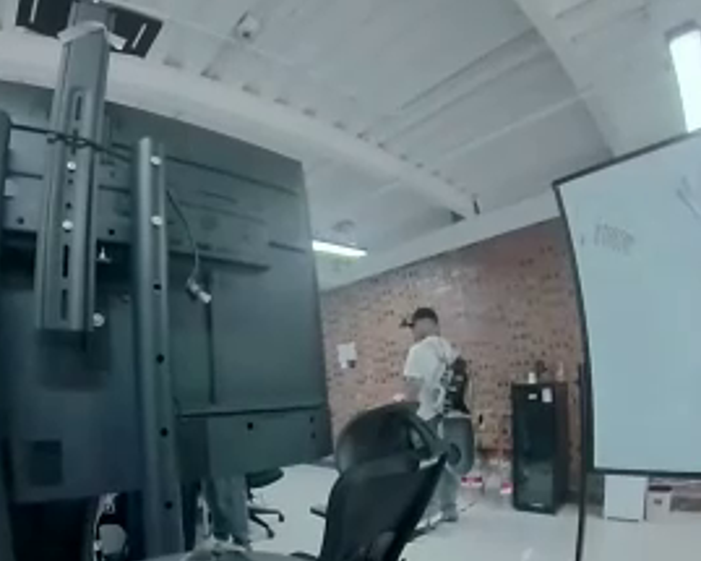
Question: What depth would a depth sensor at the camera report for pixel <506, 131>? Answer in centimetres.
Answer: Close to 318.1 cm.

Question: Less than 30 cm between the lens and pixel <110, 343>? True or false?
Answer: False

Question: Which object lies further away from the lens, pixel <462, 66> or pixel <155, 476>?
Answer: It would be pixel <462, 66>.

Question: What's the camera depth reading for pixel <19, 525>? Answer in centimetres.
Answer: Roughly 53.8 cm from the viewpoint.

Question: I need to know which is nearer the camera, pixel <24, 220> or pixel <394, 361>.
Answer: I'd say pixel <24, 220>.

